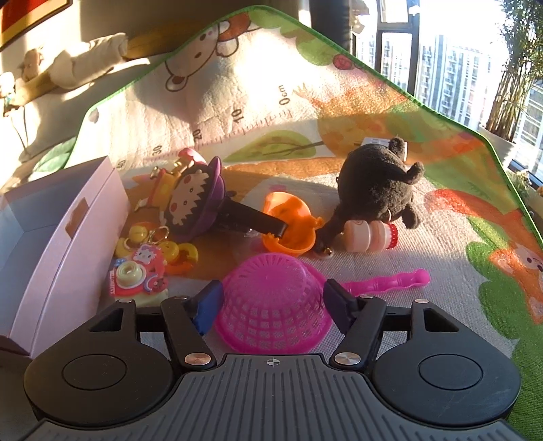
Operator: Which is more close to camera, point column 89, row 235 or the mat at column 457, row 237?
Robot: point column 89, row 235
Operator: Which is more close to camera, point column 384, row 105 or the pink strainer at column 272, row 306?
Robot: pink strainer at column 272, row 306
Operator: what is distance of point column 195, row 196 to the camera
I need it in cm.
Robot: 21
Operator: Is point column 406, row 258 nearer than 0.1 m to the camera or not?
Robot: nope
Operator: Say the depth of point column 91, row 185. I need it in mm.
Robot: 170
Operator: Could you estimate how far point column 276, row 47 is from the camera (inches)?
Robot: 17
